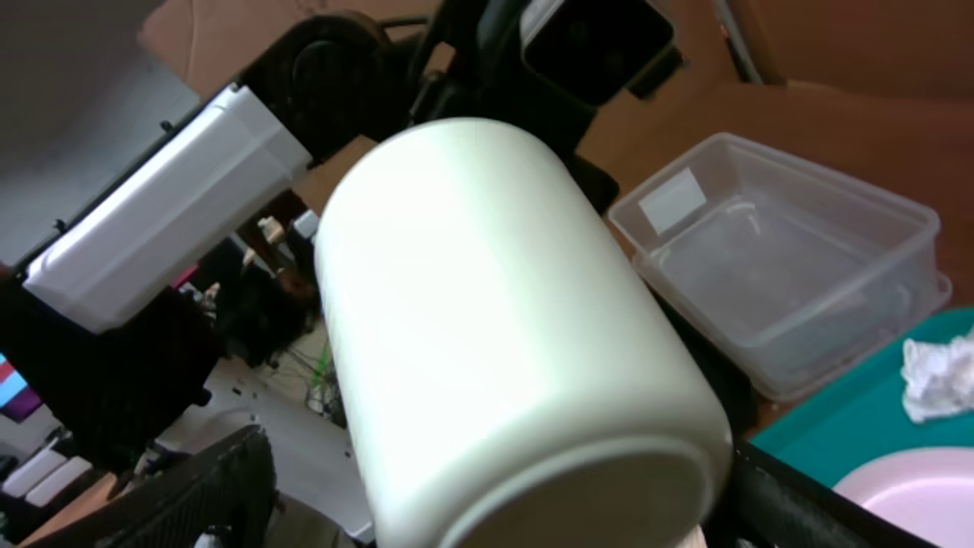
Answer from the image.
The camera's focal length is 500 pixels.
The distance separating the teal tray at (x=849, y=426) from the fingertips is 44.9 cm.
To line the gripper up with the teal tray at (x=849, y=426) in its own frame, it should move 30.5 cm to the right and 21.6 cm down.
